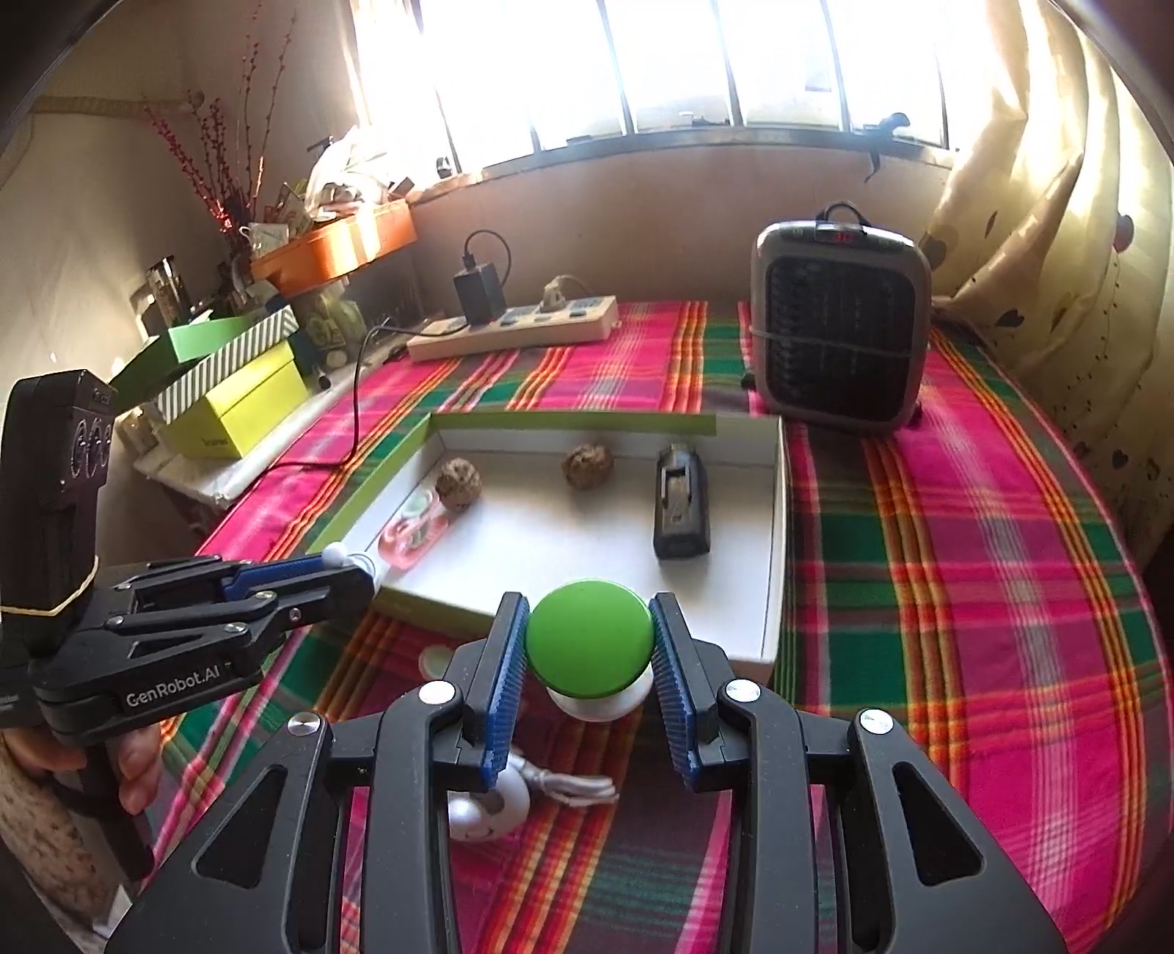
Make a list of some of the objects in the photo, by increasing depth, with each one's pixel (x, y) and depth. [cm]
black plastic device: [682, 529]; 20.5 cm
black space heater: [841, 303]; 21.3 cm
pink transparent plastic object: [423, 519]; 24.8 cm
shallow white box: [529, 533]; 24.9 cm
yellow box: [233, 416]; 42.1 cm
white power strip: [580, 321]; 43.4 cm
black power adapter: [479, 290]; 46.3 cm
orange box: [334, 250]; 47.2 cm

